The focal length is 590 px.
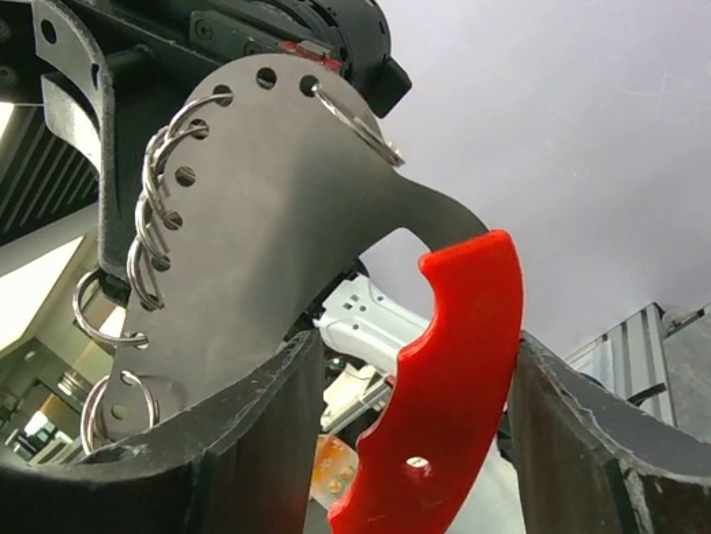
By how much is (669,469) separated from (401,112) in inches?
26.97

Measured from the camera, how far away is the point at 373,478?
0.452 feet

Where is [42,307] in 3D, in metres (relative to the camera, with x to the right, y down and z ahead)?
(-2.594, 0.346, 5.221)

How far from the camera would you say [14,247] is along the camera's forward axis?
444.9 cm

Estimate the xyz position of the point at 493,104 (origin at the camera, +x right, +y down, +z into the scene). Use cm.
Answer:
(16.0, -18.7, 66.8)

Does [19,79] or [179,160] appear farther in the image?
[19,79]

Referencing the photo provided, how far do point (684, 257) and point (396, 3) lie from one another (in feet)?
1.454

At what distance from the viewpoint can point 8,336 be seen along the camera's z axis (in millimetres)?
4917

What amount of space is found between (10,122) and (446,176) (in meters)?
3.560

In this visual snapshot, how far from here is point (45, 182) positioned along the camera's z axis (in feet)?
14.073

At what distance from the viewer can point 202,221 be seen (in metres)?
0.156

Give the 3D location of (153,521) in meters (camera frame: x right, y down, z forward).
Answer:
(-0.018, 0.023, 0.055)

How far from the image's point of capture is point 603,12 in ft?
1.914

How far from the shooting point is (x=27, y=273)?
4.574m

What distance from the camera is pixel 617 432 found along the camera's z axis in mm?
80

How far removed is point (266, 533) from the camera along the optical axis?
3.61 inches

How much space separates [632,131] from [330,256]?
582 millimetres

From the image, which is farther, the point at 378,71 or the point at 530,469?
the point at 378,71

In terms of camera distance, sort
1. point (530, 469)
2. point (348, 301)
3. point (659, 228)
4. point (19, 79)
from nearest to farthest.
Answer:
point (530, 469), point (19, 79), point (348, 301), point (659, 228)

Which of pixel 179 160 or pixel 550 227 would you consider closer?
pixel 179 160

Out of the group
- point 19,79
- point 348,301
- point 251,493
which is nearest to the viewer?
point 251,493

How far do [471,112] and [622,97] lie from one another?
6.61 inches

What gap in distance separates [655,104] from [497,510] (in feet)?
1.554
